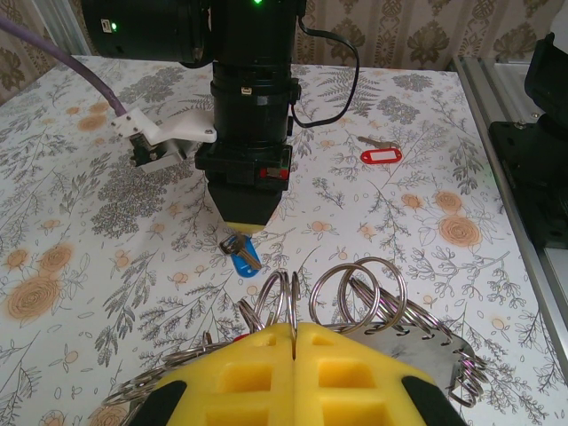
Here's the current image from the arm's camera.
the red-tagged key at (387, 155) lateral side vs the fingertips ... right
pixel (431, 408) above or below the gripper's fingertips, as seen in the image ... below
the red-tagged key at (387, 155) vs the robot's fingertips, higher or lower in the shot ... higher
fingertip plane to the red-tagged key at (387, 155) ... 33.7 cm
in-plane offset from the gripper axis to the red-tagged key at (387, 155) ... 11.8 cm right; 4.7 cm down
